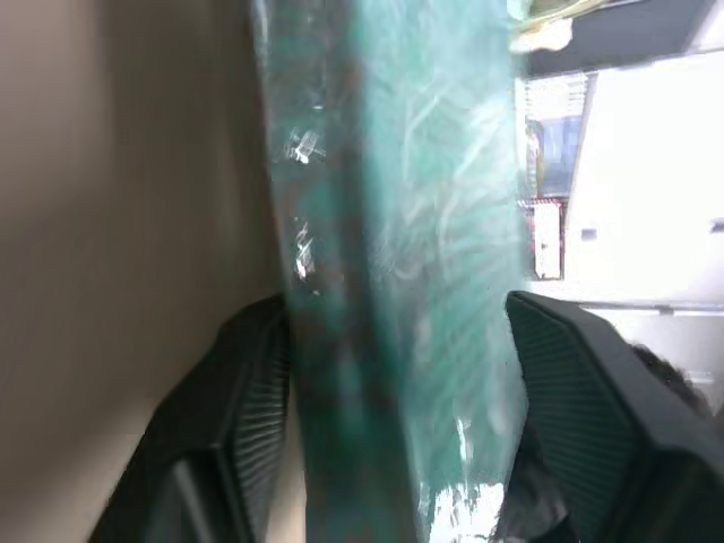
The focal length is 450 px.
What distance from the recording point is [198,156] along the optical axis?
3.53 inches

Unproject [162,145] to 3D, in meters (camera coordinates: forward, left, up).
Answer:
(0.085, 0.038, 0.025)

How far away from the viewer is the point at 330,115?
0.254 feet

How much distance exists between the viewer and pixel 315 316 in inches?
3.23

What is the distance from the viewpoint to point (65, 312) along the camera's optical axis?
0.07 m

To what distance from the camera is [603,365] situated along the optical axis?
6.7 cm

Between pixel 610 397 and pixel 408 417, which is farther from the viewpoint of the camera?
pixel 408 417

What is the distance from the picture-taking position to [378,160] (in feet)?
0.27

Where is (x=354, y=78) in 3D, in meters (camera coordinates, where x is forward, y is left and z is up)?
(0.076, 0.001, 0.034)

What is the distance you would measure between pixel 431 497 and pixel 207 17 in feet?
0.37

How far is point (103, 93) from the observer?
77 millimetres

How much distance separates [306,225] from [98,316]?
0.126 ft

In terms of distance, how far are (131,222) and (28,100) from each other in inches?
0.93

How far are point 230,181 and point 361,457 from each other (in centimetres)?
6.3

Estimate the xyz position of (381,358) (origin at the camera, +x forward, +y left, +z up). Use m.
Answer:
(0.082, -0.004, -0.015)

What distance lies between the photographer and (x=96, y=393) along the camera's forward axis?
73 mm

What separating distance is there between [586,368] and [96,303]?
0.08 m

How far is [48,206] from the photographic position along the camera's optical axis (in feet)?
0.22
